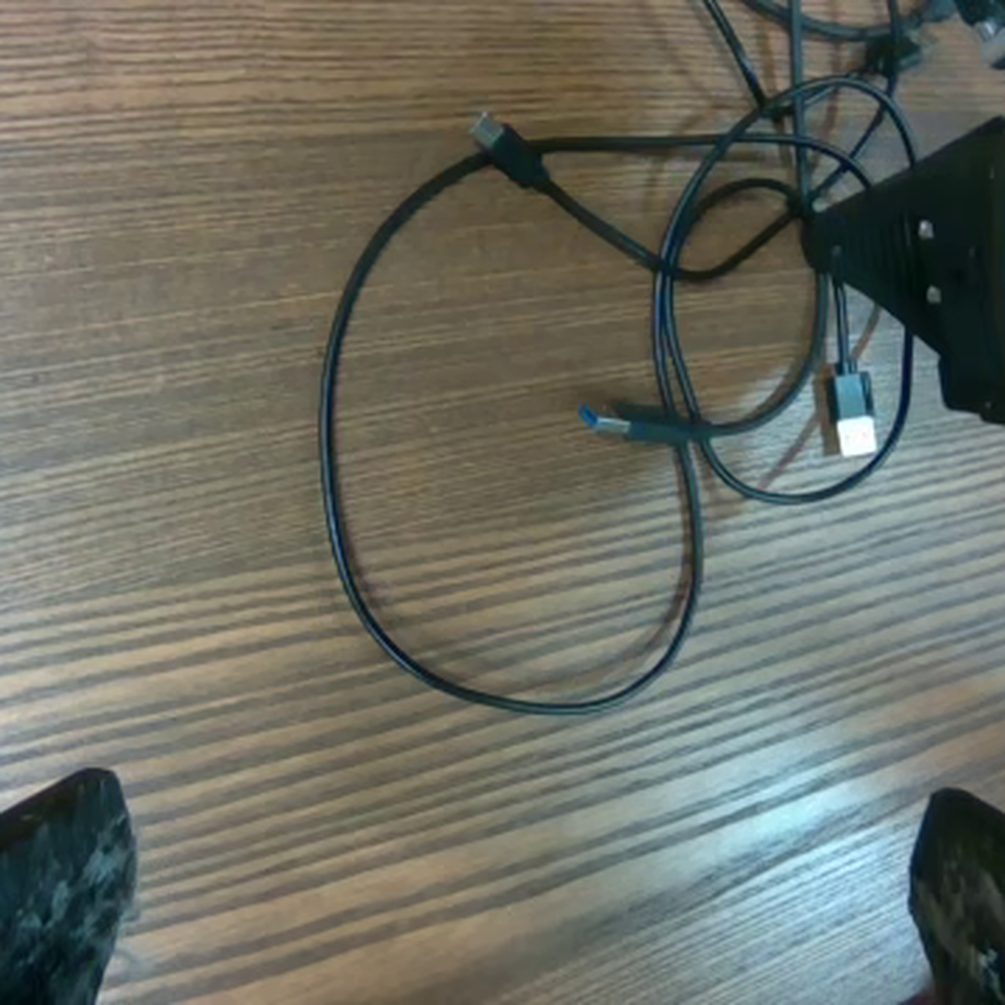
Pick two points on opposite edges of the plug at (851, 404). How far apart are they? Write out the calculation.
Actual span ≈ 3.2 cm
Opposite edges: (848, 371), (857, 457)
Span in the image = √((857 - 848)² + (457 - 371)²) = 86 px
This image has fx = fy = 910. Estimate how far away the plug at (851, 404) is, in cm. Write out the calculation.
Distance from the camera = focal length × actual span / span in the image = 910 × 3.2 / 86 = 33.9 cm
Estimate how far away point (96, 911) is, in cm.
8.8
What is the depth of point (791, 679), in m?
0.328
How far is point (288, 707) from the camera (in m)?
0.259
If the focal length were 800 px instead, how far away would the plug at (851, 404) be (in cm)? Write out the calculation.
Distance from the camera = focal length × actual span / span in the image = 800 × 3.2 / 86 = 29.8 cm
